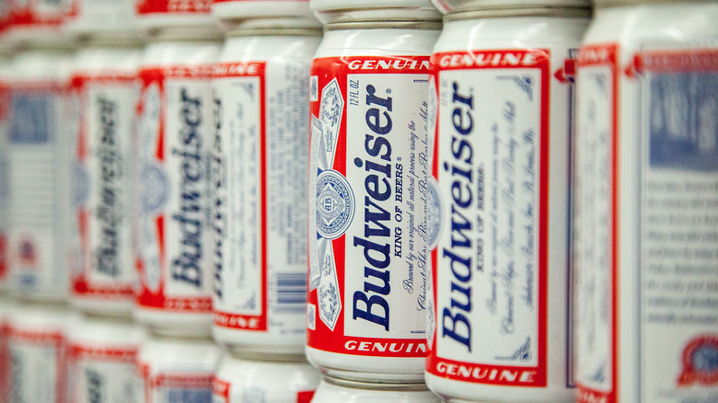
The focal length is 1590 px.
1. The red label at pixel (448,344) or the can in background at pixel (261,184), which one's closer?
red label
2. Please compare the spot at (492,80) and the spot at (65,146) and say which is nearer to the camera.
spot at (492,80)
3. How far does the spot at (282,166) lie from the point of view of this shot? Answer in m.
0.570
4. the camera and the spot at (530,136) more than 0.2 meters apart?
Yep
